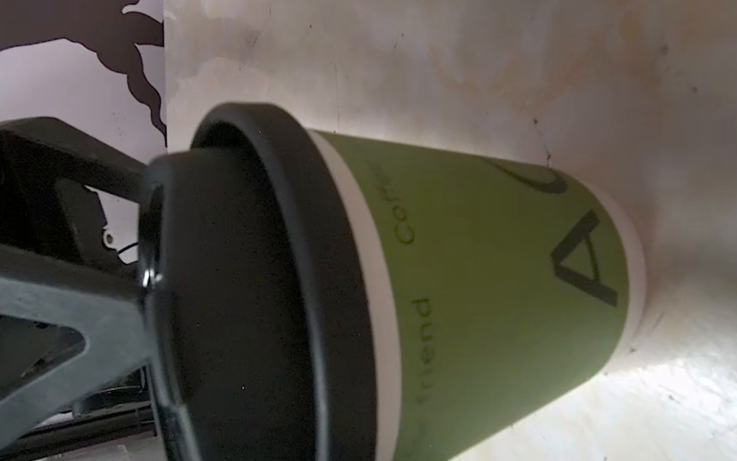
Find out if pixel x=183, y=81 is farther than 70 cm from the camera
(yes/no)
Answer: No.
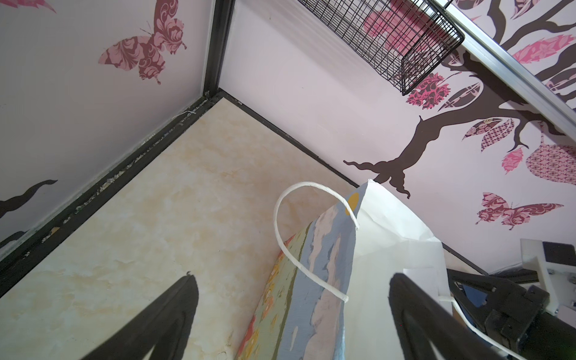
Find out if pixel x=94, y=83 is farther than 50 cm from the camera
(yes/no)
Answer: No.
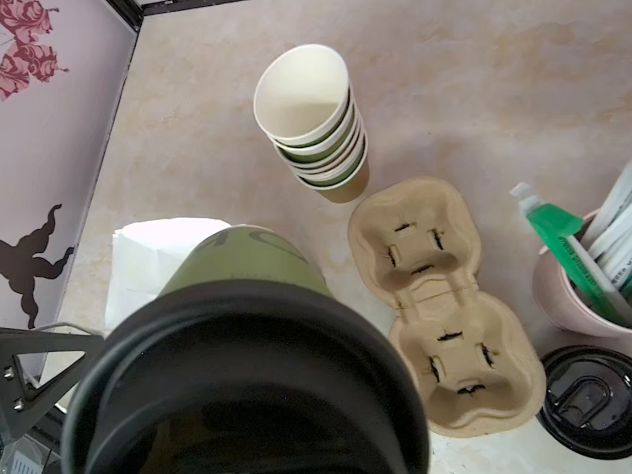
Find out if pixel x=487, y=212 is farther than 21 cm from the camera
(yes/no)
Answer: Yes.
